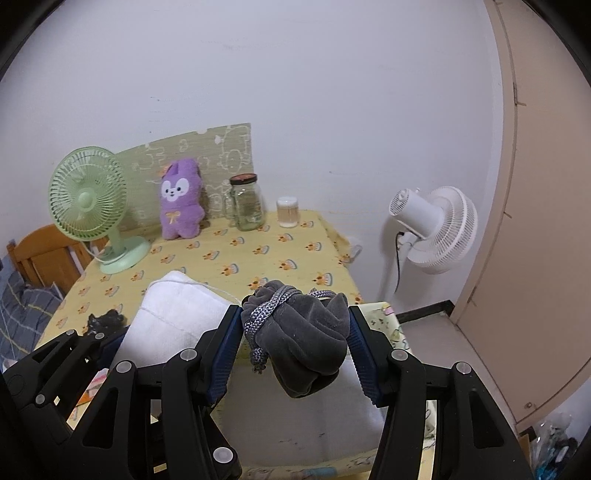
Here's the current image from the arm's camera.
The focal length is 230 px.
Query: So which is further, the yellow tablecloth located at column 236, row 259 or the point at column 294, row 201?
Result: point at column 294, row 201
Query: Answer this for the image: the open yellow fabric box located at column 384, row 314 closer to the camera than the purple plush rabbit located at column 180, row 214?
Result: Yep
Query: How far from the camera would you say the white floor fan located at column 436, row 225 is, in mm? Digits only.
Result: 562
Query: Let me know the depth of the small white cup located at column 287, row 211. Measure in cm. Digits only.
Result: 57.4
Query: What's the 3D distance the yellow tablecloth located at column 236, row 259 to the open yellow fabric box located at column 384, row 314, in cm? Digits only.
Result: 34.5
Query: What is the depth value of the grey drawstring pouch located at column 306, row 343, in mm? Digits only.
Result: 90
